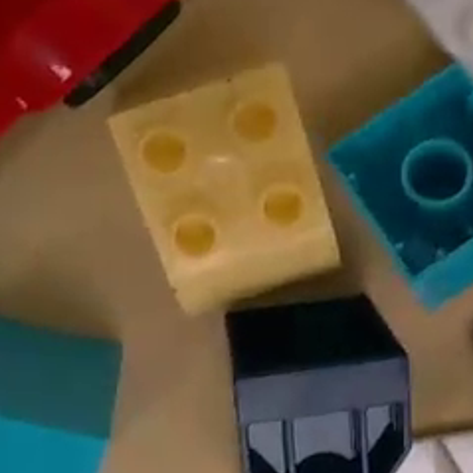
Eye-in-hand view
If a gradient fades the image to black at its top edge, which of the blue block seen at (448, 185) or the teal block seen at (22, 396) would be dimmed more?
the blue block
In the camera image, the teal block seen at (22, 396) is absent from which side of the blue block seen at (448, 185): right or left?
right
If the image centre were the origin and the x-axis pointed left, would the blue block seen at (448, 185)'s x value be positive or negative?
negative
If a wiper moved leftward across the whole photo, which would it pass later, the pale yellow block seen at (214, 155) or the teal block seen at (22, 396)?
the teal block
